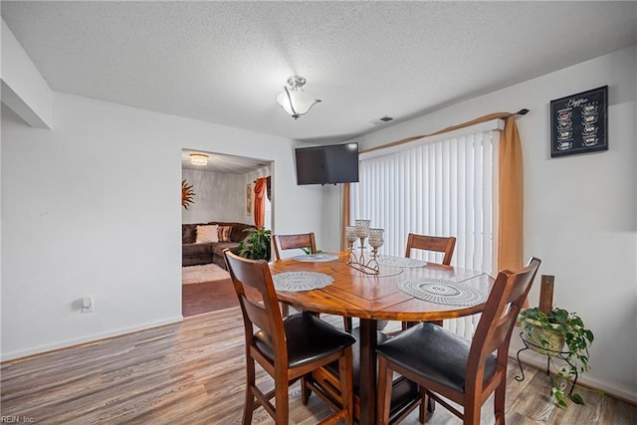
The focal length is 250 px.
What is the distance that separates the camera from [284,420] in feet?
3.52

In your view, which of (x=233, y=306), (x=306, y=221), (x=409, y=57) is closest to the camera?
(x=409, y=57)

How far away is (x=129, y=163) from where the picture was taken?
8.29 ft

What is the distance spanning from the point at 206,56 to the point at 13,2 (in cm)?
89

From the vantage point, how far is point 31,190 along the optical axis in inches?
83.3

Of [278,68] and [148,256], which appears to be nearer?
[278,68]

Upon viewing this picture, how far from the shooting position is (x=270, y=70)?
185 centimetres

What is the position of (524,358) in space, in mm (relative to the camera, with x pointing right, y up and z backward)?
(1651, -1175, -2008)

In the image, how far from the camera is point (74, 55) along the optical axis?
1.69 m

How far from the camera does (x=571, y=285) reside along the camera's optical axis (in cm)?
182

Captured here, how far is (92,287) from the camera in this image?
2348 millimetres

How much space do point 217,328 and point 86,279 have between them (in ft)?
4.22

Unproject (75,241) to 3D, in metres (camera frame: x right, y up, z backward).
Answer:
(-2.23, -0.26, -2.29)

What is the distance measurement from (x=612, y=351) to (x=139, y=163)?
414 centimetres

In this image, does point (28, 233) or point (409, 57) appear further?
point (28, 233)

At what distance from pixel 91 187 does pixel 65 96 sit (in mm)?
831

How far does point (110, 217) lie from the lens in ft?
8.01

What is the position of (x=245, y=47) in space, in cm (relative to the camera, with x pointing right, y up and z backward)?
(-47, 105, -159)

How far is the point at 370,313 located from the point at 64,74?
2776mm

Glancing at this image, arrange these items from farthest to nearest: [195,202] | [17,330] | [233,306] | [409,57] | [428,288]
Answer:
[195,202] → [233,306] → [17,330] → [409,57] → [428,288]

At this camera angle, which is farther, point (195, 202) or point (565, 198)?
point (195, 202)

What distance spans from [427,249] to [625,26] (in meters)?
1.72

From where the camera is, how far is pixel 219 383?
1.75 metres
